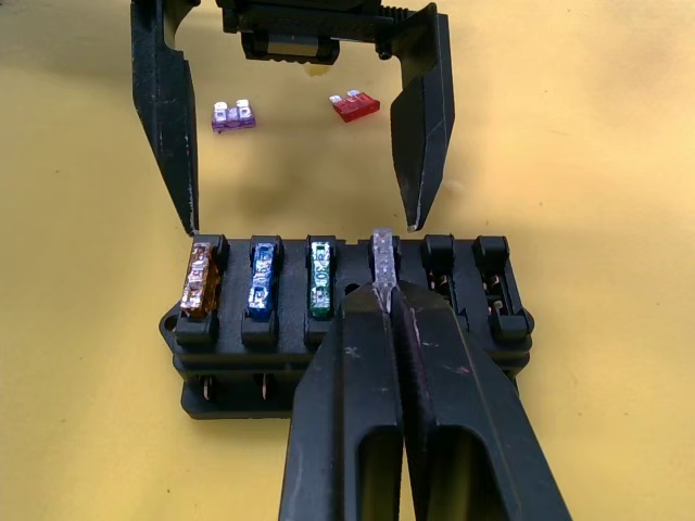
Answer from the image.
Could you tell me the width of the red fuse at (355, 105) (inches)? Reply in plain English. 0.7 inches
Now find how far the red fuse at (355, 105) is from the purple fuse at (230, 115). I need it in inches. Reply in plain English. Just about 2.1 inches.
